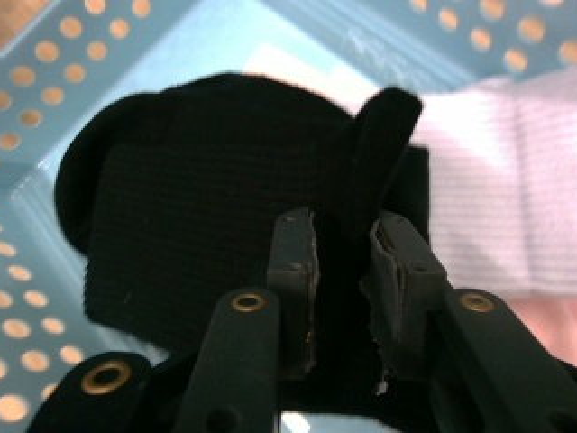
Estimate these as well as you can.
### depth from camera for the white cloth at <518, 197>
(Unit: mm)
121 millimeters

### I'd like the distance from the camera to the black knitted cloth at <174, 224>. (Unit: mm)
136 millimeters

